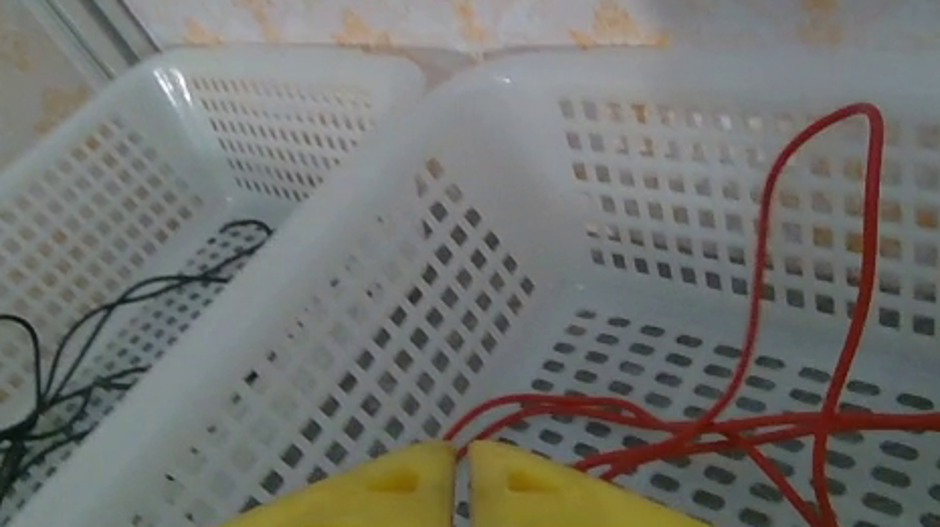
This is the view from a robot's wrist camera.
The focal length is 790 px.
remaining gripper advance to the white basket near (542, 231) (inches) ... 9.2
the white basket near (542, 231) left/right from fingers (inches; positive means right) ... 1.3
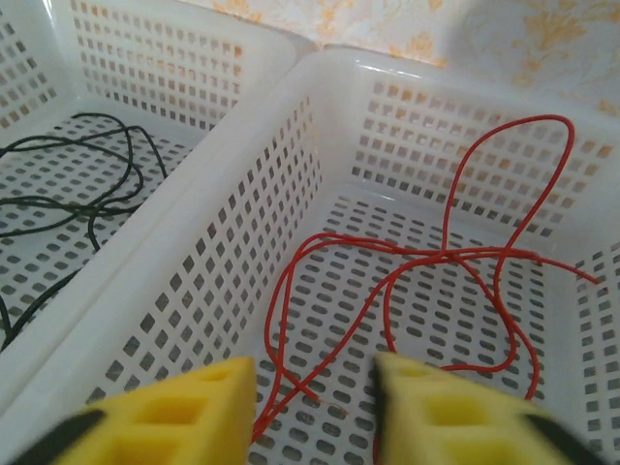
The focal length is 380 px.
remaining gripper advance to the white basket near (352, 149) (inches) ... 9.5
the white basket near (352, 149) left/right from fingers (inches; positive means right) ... 1.3
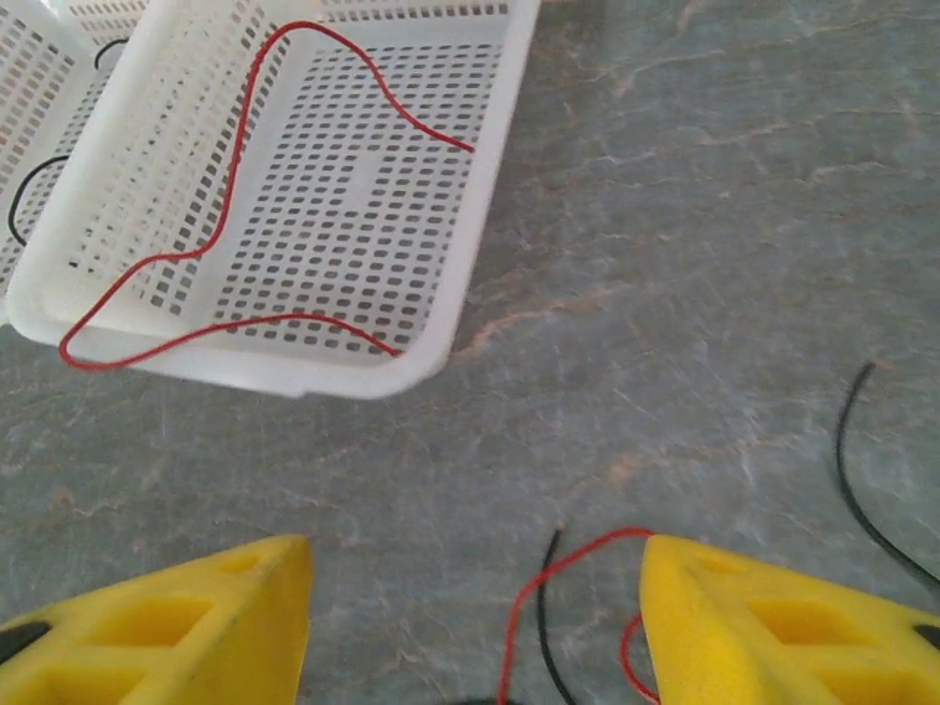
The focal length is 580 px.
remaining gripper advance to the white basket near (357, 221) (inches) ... 12.9
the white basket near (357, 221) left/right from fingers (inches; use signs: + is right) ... -3.2
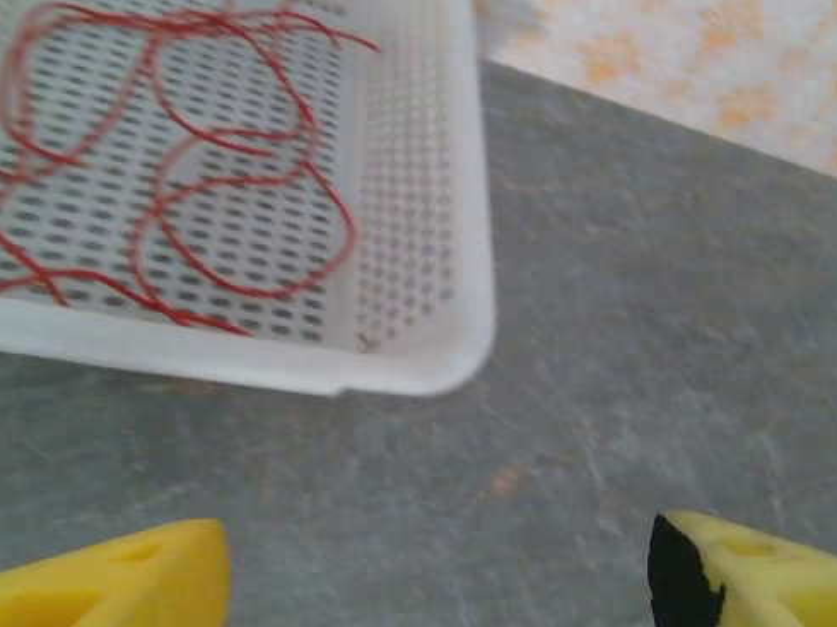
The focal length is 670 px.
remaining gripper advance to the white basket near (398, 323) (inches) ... 8.0
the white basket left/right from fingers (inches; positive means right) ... -0.7
